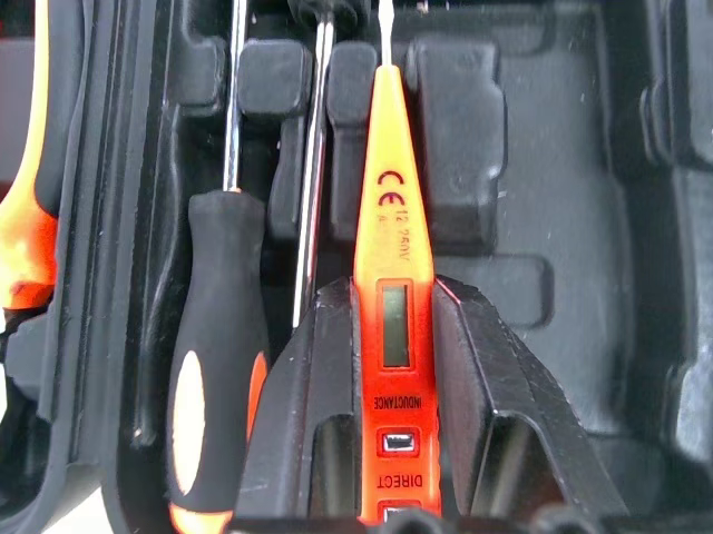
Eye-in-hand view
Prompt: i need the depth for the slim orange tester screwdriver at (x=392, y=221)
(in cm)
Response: Approx. 9.2 centimetres.

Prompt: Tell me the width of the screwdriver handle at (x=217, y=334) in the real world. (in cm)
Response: Approx. 2.0 centimetres.

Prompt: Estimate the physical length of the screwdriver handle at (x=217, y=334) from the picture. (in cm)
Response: Approx. 7.5 centimetres.

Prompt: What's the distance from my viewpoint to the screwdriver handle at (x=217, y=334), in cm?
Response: Approx. 10.4 centimetres.

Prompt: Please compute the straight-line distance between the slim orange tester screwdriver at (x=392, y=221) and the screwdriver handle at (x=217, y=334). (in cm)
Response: Approx. 4.9 centimetres.

